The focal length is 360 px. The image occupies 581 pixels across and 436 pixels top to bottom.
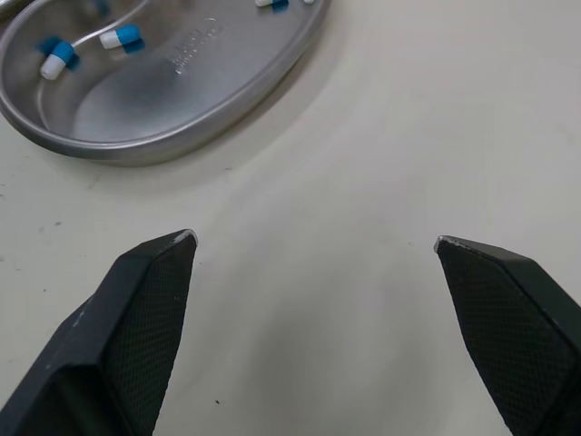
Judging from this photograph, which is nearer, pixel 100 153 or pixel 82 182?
pixel 100 153

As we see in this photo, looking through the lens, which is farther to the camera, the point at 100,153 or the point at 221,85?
the point at 221,85

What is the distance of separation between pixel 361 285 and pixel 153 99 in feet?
0.436

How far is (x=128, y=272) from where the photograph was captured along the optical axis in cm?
6.8

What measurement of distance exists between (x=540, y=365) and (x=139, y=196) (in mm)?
148

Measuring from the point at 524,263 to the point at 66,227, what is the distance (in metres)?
0.164

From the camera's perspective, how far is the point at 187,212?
5.88 inches

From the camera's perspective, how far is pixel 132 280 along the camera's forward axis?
0.217 feet

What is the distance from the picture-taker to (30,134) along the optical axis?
140mm

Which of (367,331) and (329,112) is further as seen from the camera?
(329,112)

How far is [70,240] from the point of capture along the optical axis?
14.8 cm

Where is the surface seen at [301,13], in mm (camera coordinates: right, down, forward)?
(6, -114, 191)

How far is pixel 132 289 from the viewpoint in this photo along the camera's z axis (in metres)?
0.064

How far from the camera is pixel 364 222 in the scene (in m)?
0.143

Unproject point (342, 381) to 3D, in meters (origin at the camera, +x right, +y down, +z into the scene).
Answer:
(0.017, 0.052, 0.115)

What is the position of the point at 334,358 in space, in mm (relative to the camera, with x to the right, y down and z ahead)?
(15, 46, 119)

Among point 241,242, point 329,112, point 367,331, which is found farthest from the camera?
point 329,112

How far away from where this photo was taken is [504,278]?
7.1 cm

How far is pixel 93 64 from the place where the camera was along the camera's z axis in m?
0.182

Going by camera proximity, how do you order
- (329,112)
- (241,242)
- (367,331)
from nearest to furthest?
(367,331) < (241,242) < (329,112)

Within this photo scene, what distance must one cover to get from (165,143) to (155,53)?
76 mm

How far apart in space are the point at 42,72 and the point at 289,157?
0.430ft
